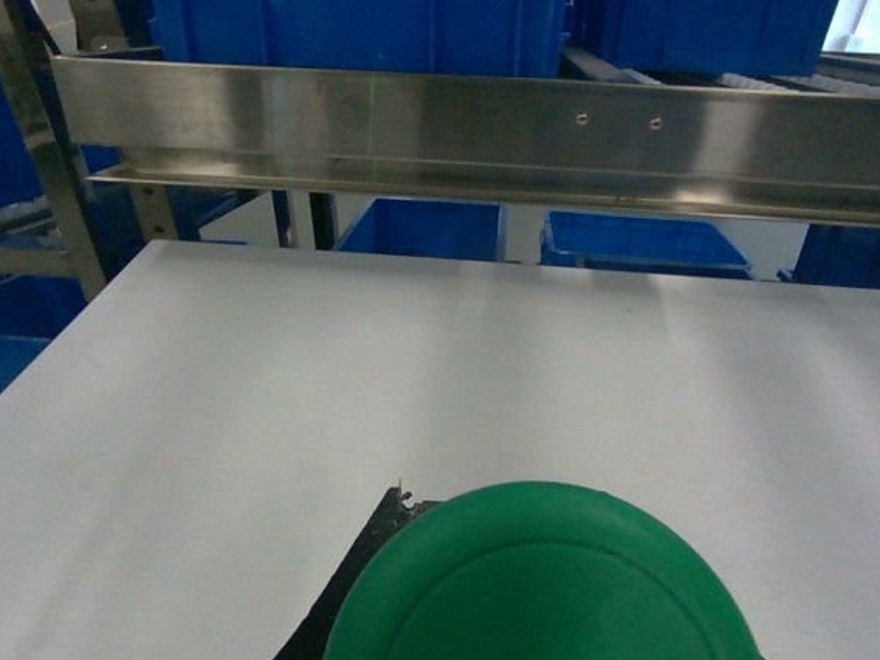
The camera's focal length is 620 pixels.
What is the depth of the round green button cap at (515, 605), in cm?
6.8
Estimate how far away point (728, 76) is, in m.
0.938
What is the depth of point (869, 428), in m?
0.461
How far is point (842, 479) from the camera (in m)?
0.420
